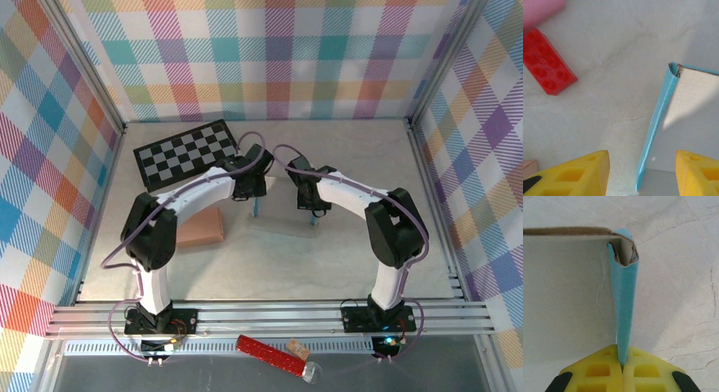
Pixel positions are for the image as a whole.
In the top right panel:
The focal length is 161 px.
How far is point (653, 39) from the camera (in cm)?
19.2
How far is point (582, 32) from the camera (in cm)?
18.5
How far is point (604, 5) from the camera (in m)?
0.19
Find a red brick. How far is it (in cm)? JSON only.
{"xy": [543, 61], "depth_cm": 16.2}
